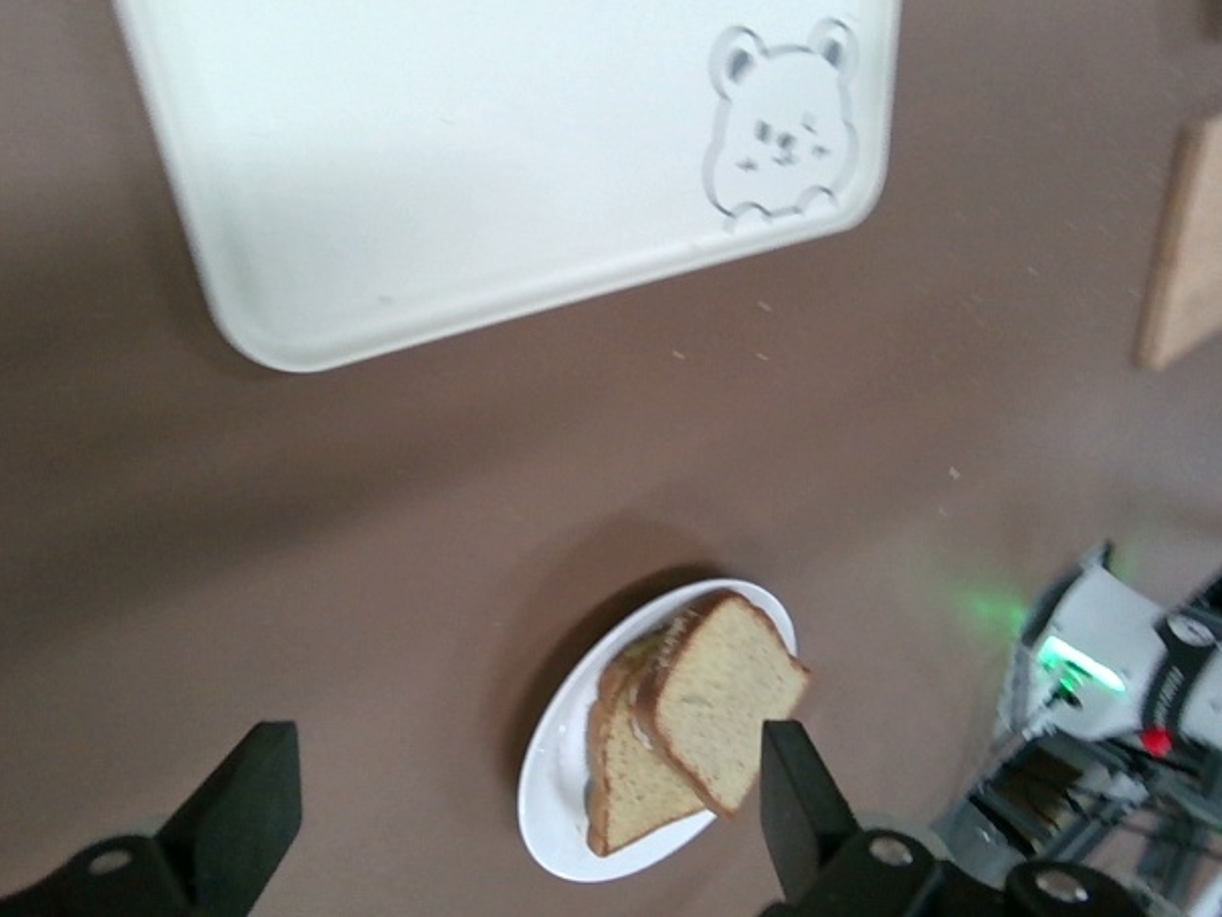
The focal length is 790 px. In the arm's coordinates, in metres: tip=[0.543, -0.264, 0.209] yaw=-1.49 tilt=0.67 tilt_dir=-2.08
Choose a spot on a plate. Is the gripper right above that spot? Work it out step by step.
Plate: pixel (560, 802)
Where the gripper would land: (274, 413)
Gap right in the image ≈ 0.118 m
Gap up in the image ≈ -0.289 m
Image right, in the arm's axes = (cos(yaw), sin(yaw)) = (cos(-1.49), sin(-1.49)) = (0.081, -0.997)
Image up, in the arm's axes = (-sin(yaw), cos(yaw)) = (0.997, 0.081)
Move = gap right × image right + gap up × image up = 0.118 × (0.081, -0.997) + (-0.289) × (0.997, 0.081) = (-0.279, -0.141) m
Target = tip + move = (0.543, -0.264) + (-0.279, -0.141) = (0.264, -0.405) m
Length of the move = √((-0.279)² + (-0.141)²) = 0.313 m
Lined up (within 0.02 m)? 0.313 ≥ 0.02, so no
